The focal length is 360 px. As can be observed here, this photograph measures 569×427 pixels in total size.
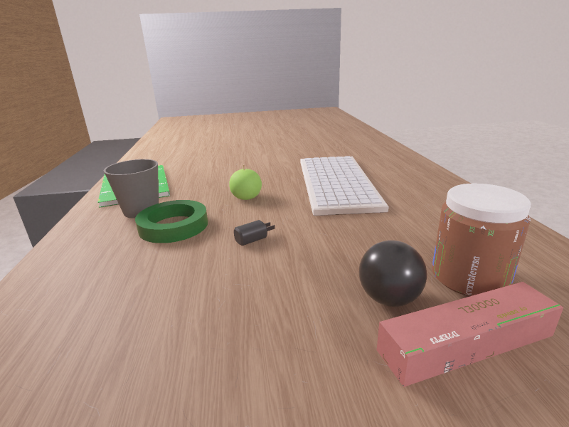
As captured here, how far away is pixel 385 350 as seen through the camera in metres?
0.327

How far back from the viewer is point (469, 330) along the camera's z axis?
1.028 ft

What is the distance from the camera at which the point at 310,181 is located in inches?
28.91

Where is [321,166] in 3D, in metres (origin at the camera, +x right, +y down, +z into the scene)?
(0.085, -0.108, 0.811)

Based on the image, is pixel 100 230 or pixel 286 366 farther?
pixel 100 230

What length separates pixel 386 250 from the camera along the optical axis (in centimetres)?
37.6

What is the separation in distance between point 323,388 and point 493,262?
0.225 m

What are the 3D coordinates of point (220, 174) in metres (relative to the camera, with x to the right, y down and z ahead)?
(-0.150, -0.093, 0.841)

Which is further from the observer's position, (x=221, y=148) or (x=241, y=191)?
(x=221, y=148)

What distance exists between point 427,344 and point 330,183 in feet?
1.484

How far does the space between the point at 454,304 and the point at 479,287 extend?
72 mm

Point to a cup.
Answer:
(134, 185)

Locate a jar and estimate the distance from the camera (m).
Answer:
(480, 238), 0.373 m

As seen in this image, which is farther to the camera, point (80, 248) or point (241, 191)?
point (241, 191)

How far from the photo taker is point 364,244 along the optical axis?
525 millimetres

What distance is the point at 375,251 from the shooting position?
38.2 cm

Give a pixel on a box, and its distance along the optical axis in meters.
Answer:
[465,331], 0.312 meters

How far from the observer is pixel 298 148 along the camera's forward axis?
1.021 m

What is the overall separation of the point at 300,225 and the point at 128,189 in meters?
0.298

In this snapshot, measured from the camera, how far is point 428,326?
1.049 ft
